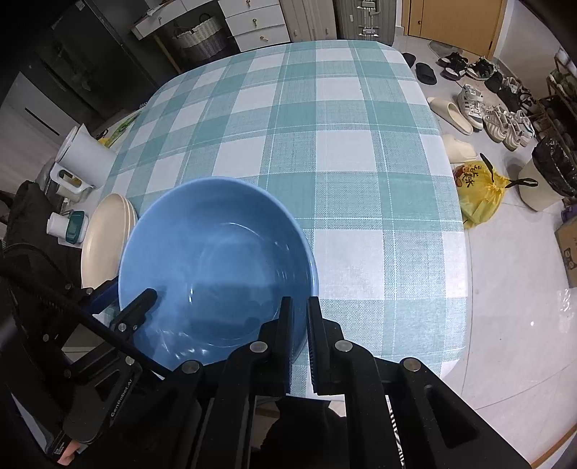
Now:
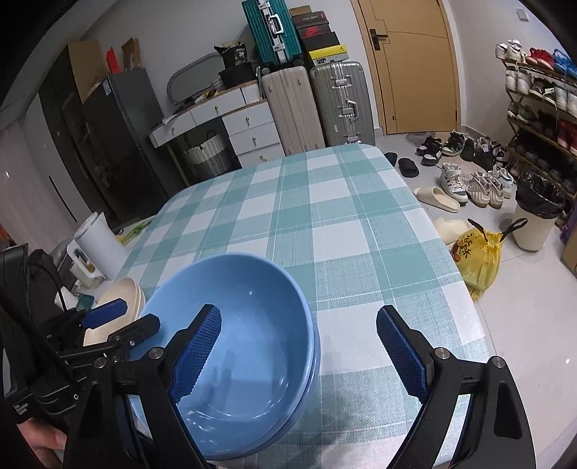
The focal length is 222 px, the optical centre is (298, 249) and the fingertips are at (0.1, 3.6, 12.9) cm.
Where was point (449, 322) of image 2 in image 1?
[439, 271]
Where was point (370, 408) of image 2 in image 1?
[353, 337]
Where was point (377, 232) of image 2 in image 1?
[388, 150]
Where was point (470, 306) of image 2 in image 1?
[463, 259]
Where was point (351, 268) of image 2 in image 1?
[354, 185]
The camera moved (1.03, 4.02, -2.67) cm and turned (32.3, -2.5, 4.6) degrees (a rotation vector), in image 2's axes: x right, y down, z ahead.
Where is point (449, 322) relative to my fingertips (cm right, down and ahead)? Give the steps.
Same point in image 1: (439, 271)
Lens distortion: too large to triangulate
Estimated depth ≈ 18.9 cm
Right of the camera ≈ 16.2 cm
Down from the camera ≈ 7.8 cm
Offset = (right, down, depth) − fingertips = (16.2, 7.8, 18.9) − (0.1, 3.6, 12.9) = (16.1, 4.2, 6.0) cm
Would the fingertips close on that exact spot? no
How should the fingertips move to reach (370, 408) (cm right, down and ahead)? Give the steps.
Same point in image 1: (353, 337)
Lens distortion: too large to triangulate
Estimated depth ≈ 15.7 cm
Right of the camera ≈ 6.6 cm
Down from the camera ≈ 14.5 cm
Offset = (right, down, depth) − fingertips = (6.6, 14.5, 15.7) − (0.1, 3.6, 12.9) = (6.5, 10.9, 2.8) cm
Would the fingertips close on that exact spot? no
